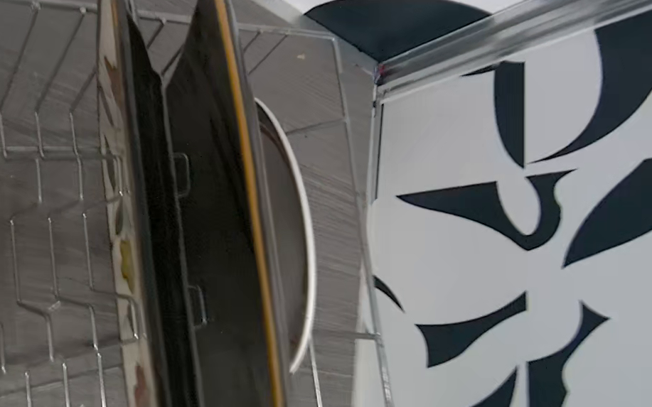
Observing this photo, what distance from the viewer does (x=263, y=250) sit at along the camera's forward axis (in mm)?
170

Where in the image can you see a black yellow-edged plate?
(212,234)

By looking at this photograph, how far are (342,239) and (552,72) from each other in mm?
249

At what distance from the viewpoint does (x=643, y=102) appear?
51.6cm

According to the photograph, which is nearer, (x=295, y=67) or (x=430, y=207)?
(x=295, y=67)

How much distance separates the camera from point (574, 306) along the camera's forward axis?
502 mm

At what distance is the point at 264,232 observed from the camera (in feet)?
0.562

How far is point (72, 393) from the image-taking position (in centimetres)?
30.0

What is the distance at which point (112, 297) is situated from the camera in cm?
33.2

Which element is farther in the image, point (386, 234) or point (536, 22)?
point (386, 234)

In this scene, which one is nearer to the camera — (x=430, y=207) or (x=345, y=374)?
(x=345, y=374)

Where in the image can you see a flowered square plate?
[119, 219]

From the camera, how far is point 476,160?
0.593 meters

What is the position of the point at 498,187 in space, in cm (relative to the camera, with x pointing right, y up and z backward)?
(16.0, 1.5, -57.0)

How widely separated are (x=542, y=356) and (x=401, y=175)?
232 millimetres

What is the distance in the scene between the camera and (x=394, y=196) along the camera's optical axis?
0.646 meters

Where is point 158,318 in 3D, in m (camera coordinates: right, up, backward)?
(-0.046, -0.031, -0.129)

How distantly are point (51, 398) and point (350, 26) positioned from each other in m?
0.491

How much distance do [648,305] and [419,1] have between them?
321 mm
